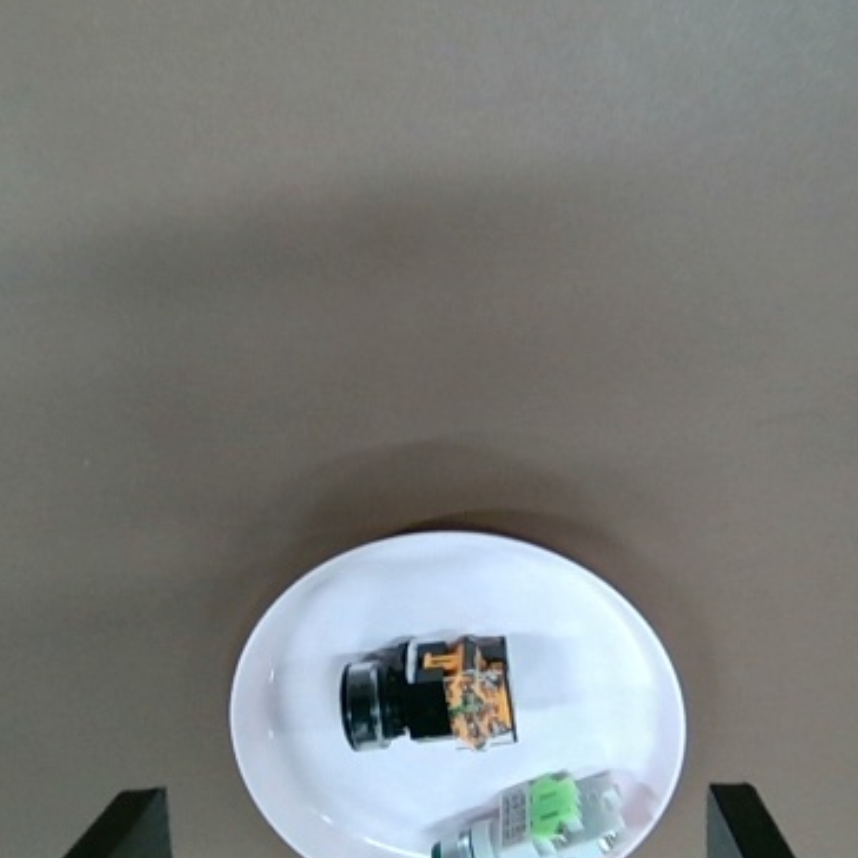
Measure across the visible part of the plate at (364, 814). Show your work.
Physical size ≈ 18.4 cm
Opposite edges: (232, 722), (684, 722)
Size in the image = 684 - 232 = 452 px
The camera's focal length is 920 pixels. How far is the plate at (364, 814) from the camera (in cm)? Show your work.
Depth = focal length · physical size / size in the image = 920 · 18.4 / 452 = 37.5 cm
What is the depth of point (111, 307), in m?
0.332
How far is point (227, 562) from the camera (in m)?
0.367
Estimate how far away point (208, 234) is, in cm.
32.2
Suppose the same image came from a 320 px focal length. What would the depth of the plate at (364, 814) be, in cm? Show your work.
Depth = focal length · physical size / size in the image = 320 · 18.4 / 452 = 13.0 cm
